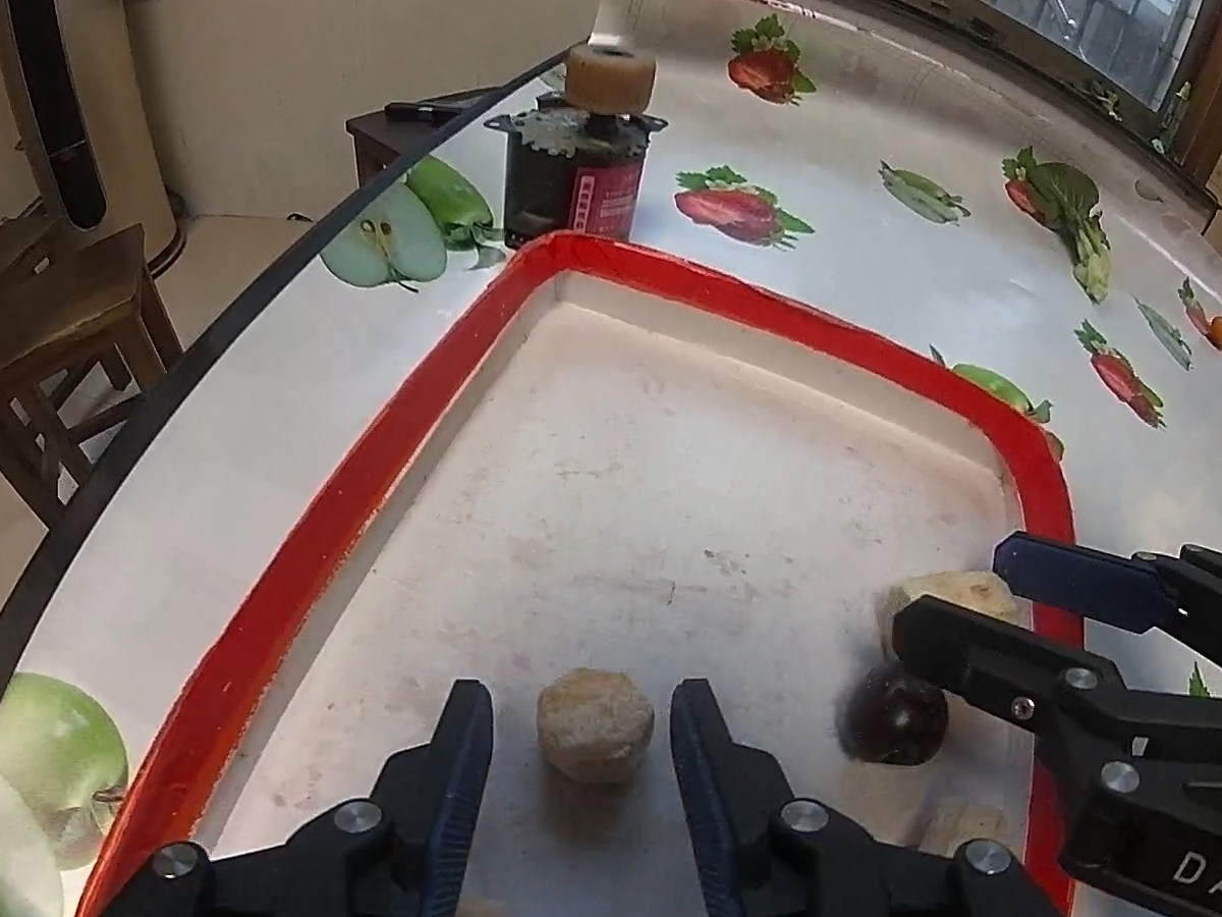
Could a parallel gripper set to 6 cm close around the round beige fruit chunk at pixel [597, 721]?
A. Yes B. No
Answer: A.
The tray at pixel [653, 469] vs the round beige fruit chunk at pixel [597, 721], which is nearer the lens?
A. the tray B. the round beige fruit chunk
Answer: B.
